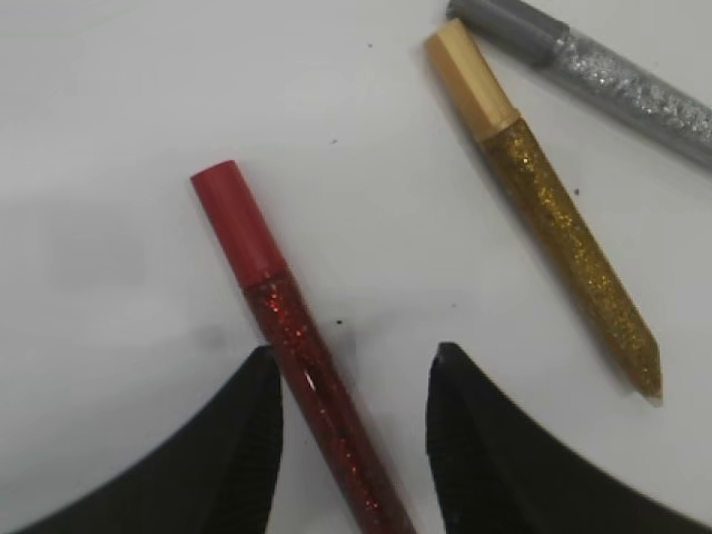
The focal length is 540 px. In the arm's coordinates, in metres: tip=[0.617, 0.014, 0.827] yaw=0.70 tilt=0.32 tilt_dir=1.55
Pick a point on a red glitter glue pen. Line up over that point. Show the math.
Red glitter glue pen: at (295, 346)
Going straight down, the gripper lands at: (323, 311)
Error right in the picture ≈ -0.010 m
Error up in the picture ≈ -0.005 m
Picture right, in the arm's axes = (cos(yaw), sin(yaw)) = (cos(0.70), sin(0.70)) = (0.765, 0.644)
Picture up, in the arm's axes = (-sin(yaw), cos(yaw)) = (-0.644, 0.765)
Move = error right · picture right + error up · picture up = -0.010 · (0.765, 0.644) + (-0.005) · (-0.644, 0.765) = (-0.004, -0.010) m
Target = tip + move = (0.617, 0.014) + (-0.004, -0.010) = (0.613, 0.004) m
Length of the move = √((-0.004)² + (-0.010)²) = 0.011 m
Already lined up (within 0.02 m)? 0.011 < 0.02, so yes
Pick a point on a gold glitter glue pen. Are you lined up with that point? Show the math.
Gold glitter glue pen: at (545, 205)
Going straight down, the gripper lands at: (323, 311)
Error right in the picture ≈ 0.063 m
Error up in the picture ≈ 0.030 m
Picture right, in the arm's axes = (cos(yaw), sin(yaw)) = (cos(0.70), sin(0.70)) = (0.765, 0.644)
Picture up, in the arm's axes = (-sin(yaw), cos(yaw)) = (-0.644, 0.765)
Move = error right · picture right + error up · picture up = 0.063 · (0.765, 0.644) + 0.030 · (-0.644, 0.765) = (0.029, 0.064) m
Target = tip + move = (0.617, 0.014) + (0.029, 0.064) = (0.646, 0.078) m
Length of the move = √(0.029² + 0.064²) = 0.070 m
Lined up (within 0.02 m)? 0.070 ≥ 0.02, so no
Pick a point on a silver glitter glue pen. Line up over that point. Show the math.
Silver glitter glue pen: at (584, 72)
Going straight down, the gripper lands at: (323, 311)
Error right in the picture ≈ 0.075 m
Error up in the picture ≈ 0.066 m
Picture right, in the arm's axes = (cos(yaw), sin(yaw)) = (cos(0.70), sin(0.70)) = (0.765, 0.644)
Picture up, in the arm's axes = (-sin(yaw), cos(yaw)) = (-0.644, 0.765)
Move = error right · picture right + error up · picture up = 0.075 · (0.765, 0.644) + 0.066 · (-0.644, 0.765) = (0.015, 0.099) m
Target = tip + move = (0.617, 0.014) + (0.015, 0.099) = (0.632, 0.113) m
Length of the move = √(0.015² + 0.099²) = 0.100 m
Already lined up (within 0.02 m)? 0.100 ≥ 0.02, so no
